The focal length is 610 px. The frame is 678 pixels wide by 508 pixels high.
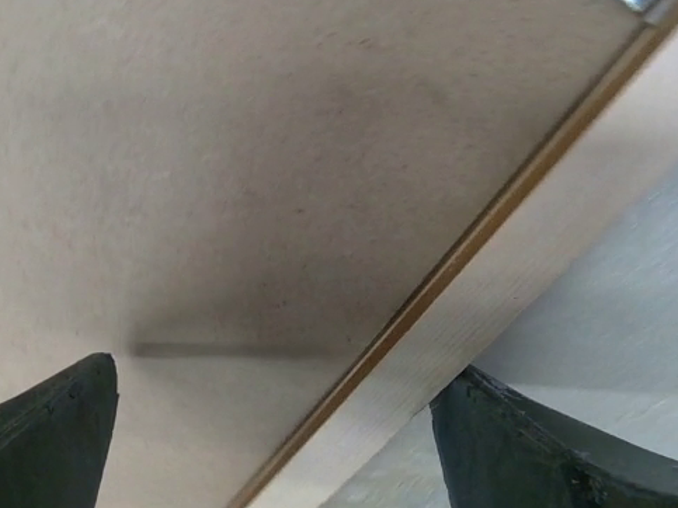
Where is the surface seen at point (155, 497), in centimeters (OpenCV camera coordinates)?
(-6.1, 8.1, 19.5)

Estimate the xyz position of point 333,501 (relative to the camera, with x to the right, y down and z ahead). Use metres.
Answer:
(-0.002, 0.075, 0.184)

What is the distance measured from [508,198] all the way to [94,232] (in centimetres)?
9.8

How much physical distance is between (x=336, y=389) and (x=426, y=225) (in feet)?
0.17

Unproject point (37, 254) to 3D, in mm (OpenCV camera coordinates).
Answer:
(-80, 0, 155)

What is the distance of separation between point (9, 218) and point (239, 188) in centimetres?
6.5

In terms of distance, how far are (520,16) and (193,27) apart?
0.06 meters

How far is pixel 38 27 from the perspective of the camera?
0.12 m

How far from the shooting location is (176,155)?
13.3 cm

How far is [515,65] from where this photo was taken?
0.11 meters

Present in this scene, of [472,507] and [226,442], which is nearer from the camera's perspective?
[472,507]

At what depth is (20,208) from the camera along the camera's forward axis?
0.15 meters

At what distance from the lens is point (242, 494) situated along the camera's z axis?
0.19m

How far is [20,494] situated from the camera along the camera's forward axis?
0.281 ft

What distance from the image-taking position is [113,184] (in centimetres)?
14.1

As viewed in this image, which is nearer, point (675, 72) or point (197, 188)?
point (675, 72)

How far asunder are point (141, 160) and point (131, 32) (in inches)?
1.11

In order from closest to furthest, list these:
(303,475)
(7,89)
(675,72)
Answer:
1. (675,72)
2. (7,89)
3. (303,475)

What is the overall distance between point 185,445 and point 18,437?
0.321 feet

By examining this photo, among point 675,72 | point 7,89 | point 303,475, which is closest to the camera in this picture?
point 675,72

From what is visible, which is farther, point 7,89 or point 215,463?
point 215,463

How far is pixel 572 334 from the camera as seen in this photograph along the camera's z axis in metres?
0.14

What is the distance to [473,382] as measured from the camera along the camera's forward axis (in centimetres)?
12.4
